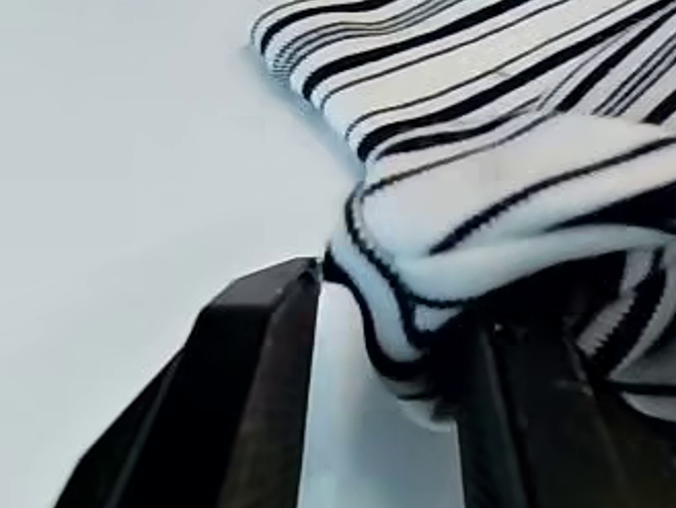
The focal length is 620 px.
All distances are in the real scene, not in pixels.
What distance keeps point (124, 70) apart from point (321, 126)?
5.8 cm

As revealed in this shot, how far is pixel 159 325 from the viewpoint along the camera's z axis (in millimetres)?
122

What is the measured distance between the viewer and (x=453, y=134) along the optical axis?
5.27 inches

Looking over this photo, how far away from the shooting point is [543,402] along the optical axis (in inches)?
2.34

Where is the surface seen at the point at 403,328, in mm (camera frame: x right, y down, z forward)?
(8, 9, 77)

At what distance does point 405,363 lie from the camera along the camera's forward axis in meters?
0.080

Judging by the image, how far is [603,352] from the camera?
0.078 meters

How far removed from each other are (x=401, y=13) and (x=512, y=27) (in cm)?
2.9

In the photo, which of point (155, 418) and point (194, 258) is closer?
point (155, 418)

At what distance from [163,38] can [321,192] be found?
7.3 centimetres

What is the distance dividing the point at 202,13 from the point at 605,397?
156 millimetres

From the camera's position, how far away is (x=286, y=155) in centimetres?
14.3

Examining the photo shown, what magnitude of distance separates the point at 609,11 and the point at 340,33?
0.069 metres

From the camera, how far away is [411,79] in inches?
5.77

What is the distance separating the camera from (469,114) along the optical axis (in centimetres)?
13.7

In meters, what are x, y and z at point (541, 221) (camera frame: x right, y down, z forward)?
(0.022, -0.004, 0.066)

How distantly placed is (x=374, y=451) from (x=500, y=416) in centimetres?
4.3

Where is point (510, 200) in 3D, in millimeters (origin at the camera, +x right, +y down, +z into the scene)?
(19, -6, 67)

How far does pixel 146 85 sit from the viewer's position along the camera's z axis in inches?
6.40
